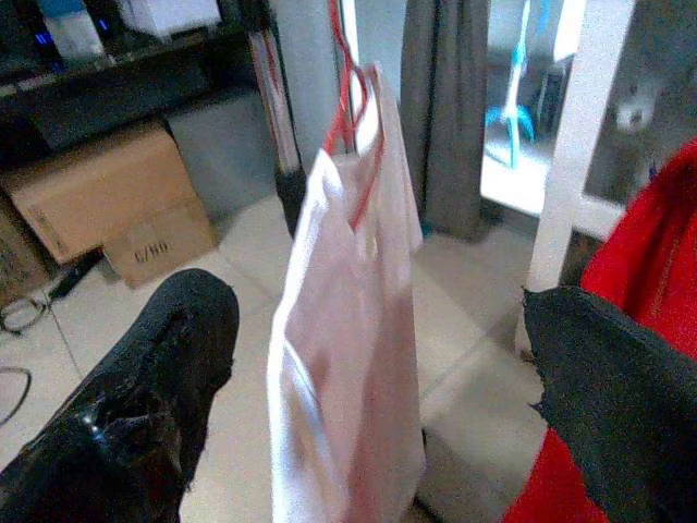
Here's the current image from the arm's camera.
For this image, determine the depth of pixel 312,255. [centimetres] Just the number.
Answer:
23.2
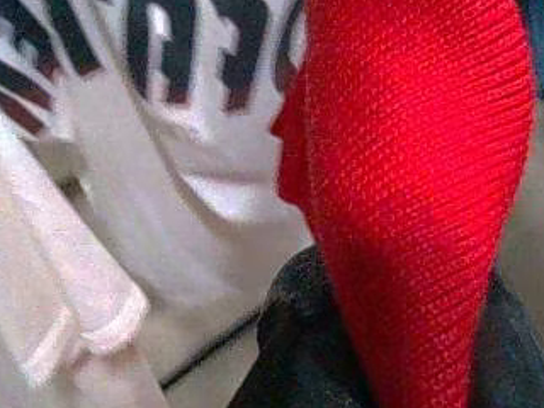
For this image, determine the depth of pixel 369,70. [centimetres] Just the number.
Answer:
6.0
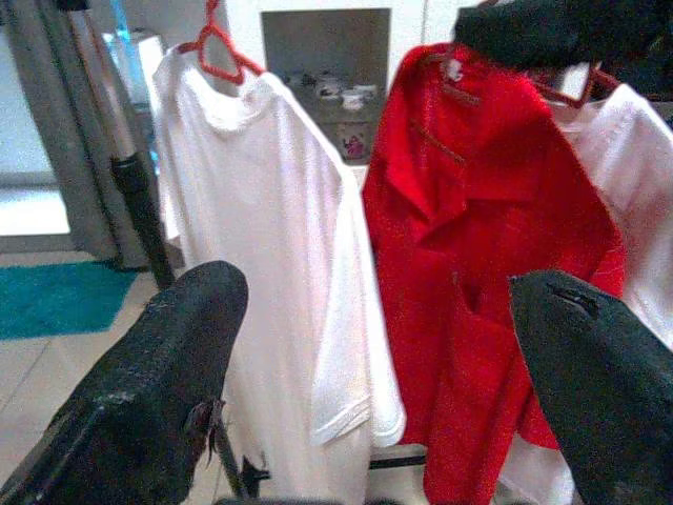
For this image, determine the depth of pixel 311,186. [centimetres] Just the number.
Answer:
31.1
